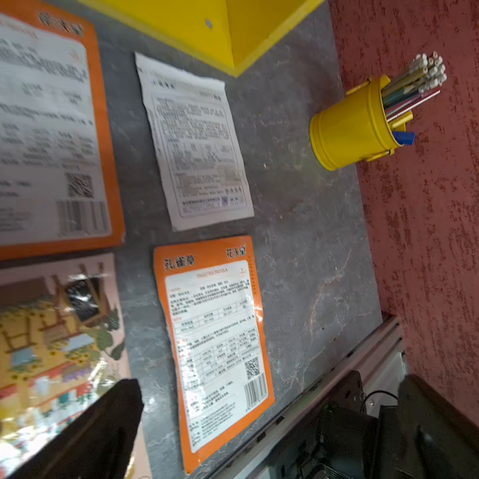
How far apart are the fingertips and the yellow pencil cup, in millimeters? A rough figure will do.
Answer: 370mm
